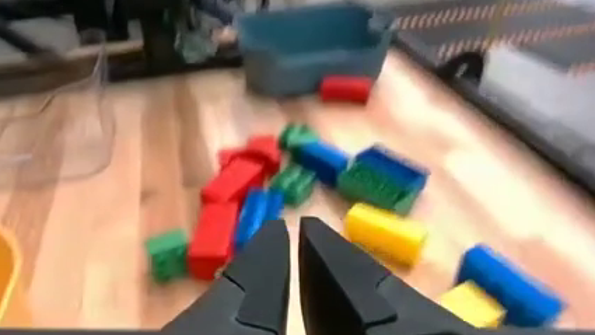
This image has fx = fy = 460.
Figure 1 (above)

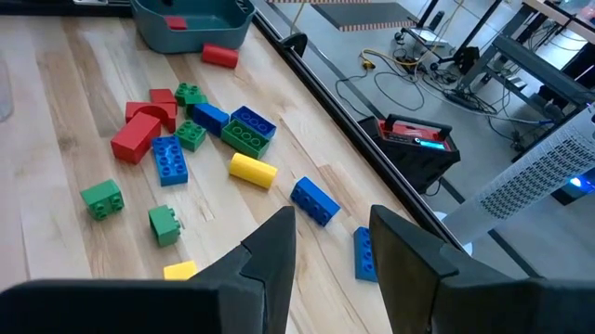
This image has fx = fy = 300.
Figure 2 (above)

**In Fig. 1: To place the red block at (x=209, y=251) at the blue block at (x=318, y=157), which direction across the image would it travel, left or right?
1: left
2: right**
2

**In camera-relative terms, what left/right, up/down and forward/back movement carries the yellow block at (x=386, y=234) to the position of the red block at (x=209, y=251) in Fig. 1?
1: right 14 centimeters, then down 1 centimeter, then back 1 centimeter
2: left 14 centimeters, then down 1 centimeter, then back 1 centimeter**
2

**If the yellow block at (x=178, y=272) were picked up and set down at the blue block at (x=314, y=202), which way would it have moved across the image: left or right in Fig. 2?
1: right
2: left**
1

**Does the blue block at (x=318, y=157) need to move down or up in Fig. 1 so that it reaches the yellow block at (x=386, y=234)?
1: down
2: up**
1

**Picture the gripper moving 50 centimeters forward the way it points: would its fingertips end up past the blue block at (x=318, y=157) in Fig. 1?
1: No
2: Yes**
2

